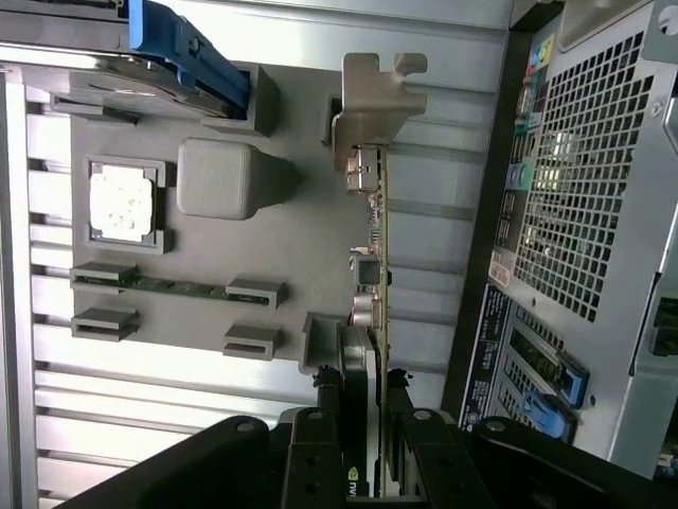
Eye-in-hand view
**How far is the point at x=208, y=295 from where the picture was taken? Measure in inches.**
11.3 inches

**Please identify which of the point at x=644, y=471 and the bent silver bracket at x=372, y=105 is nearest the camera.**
The bent silver bracket at x=372, y=105

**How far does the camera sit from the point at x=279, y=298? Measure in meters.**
0.298 meters

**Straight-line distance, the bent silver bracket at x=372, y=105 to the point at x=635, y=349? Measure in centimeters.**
11.8 centimeters

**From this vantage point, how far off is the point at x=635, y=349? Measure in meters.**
0.138 meters

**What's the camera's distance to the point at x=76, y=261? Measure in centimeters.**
31.1 centimeters

